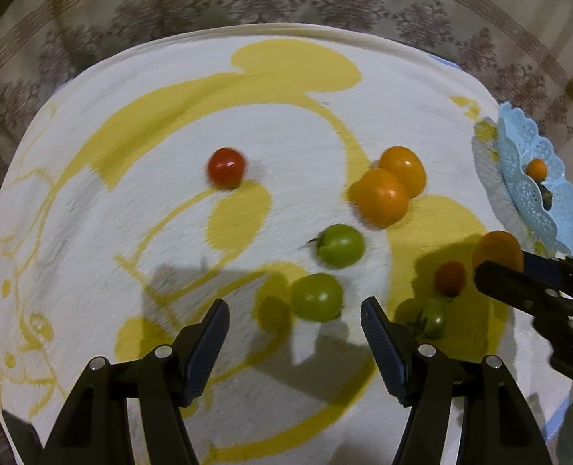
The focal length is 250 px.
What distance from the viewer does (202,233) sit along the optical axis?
0.160 m

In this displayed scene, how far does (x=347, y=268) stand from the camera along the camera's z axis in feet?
0.528

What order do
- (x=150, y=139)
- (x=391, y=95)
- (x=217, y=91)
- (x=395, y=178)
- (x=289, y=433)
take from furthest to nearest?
(x=391, y=95) > (x=217, y=91) > (x=150, y=139) > (x=395, y=178) > (x=289, y=433)

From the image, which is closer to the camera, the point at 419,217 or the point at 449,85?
the point at 419,217

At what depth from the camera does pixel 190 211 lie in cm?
16.4

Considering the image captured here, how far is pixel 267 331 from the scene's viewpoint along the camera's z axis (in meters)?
0.142

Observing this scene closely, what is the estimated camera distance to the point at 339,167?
18.8cm

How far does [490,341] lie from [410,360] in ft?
0.535

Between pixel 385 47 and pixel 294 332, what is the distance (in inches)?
15.08

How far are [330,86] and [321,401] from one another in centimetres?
27.9

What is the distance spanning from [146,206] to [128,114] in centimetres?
11.2

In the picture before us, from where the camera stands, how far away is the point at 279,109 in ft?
0.663

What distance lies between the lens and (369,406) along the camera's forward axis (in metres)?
0.128

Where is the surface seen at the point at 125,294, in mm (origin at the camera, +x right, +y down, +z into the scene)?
(-110, 41, 137)

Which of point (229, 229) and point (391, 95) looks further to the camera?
point (391, 95)

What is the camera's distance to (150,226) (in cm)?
15.6

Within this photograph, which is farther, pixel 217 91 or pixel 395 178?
pixel 217 91

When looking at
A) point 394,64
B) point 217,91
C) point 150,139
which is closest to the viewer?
point 150,139

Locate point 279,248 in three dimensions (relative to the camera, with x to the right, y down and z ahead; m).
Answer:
(-0.005, 0.011, 0.162)

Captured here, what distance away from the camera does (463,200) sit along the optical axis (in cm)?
18.9

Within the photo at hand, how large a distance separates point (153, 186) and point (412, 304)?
0.691ft

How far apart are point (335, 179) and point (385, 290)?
0.091m

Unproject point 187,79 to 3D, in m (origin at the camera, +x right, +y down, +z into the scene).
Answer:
(-0.105, -0.162, 0.208)
